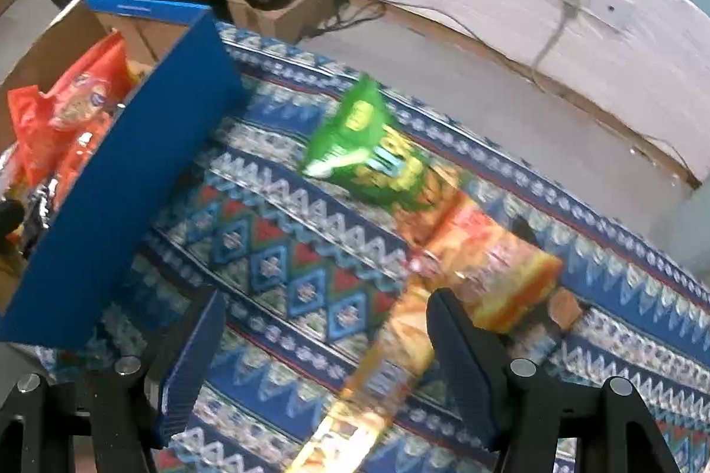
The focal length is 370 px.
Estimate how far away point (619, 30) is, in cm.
50.4
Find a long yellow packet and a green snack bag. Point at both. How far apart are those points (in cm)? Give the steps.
Long yellow packet: at (370, 398), depth ~ 21.8 cm
Green snack bag: at (357, 149), depth ~ 22.4 cm
Difference in the image plane ~ 16.3 cm
Depth difference = 22.4 - 21.8 = 0.6 cm
Straight-line distance = sqrt(difference in the image plane**2 + depth difference**2) = sqrt(16.3**2 + 0.6**2) = 16.3 cm
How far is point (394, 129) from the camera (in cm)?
23.0
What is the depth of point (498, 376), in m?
0.068
